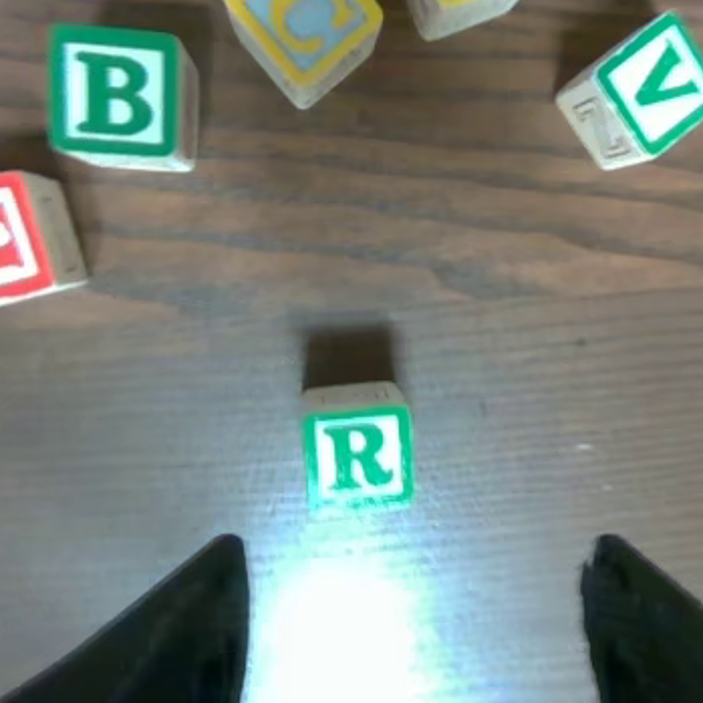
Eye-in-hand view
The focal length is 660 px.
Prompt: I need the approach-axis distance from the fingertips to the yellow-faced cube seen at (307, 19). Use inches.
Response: Approx. 4.4 inches.

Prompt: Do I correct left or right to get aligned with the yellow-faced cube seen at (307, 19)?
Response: I'm going with left.

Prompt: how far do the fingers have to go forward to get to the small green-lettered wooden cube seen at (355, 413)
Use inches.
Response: Around 3.3 inches forward.

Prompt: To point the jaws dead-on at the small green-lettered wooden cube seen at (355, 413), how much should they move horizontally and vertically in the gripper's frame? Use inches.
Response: Go 0.6 inches to the left and 1.0 inches down.

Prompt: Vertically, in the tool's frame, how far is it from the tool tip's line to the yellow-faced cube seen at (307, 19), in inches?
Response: Nudge it 2.9 inches up.

